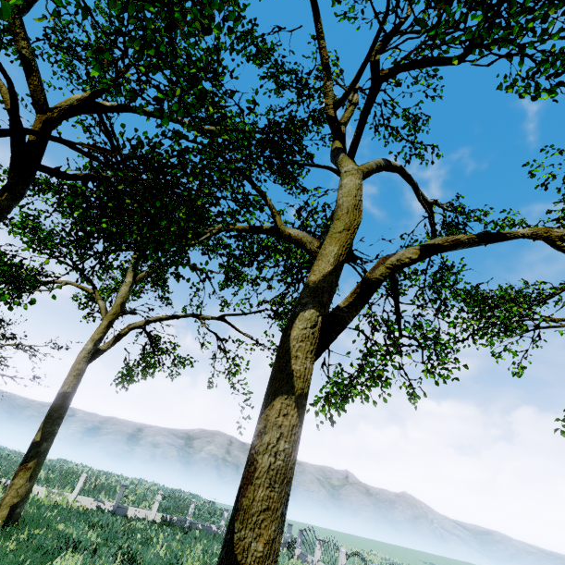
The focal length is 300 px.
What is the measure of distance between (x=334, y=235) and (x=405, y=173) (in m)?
7.76

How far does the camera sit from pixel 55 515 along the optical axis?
17502 millimetres

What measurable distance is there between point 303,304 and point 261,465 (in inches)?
108

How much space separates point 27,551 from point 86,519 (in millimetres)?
7609

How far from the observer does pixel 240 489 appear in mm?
4387

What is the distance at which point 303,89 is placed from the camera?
538 inches

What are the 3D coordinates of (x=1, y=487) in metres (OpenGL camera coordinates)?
(-20.27, -14.82, -21.48)

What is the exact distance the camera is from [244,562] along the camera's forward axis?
3.84 m

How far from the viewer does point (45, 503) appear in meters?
21.4

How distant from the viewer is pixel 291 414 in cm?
473

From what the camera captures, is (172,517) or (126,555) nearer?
(126,555)

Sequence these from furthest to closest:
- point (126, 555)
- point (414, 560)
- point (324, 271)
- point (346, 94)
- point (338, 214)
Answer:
point (414, 560)
point (126, 555)
point (346, 94)
point (338, 214)
point (324, 271)

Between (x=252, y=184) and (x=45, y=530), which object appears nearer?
(x=252, y=184)

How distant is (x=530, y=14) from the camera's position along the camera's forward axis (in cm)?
561

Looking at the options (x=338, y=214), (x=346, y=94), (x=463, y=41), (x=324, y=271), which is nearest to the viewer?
(x=324, y=271)

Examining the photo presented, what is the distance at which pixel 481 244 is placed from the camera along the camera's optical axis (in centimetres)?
716

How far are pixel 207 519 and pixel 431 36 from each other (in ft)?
120

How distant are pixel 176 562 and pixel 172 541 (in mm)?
4195

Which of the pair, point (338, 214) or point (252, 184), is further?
point (252, 184)

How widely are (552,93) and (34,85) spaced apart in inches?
591

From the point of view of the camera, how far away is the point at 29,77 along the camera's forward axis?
8891 millimetres

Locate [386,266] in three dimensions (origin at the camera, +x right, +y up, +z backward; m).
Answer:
(2.34, 0.35, -6.59)

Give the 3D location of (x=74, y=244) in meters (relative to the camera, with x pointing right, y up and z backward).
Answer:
(-8.24, 1.51, -11.80)
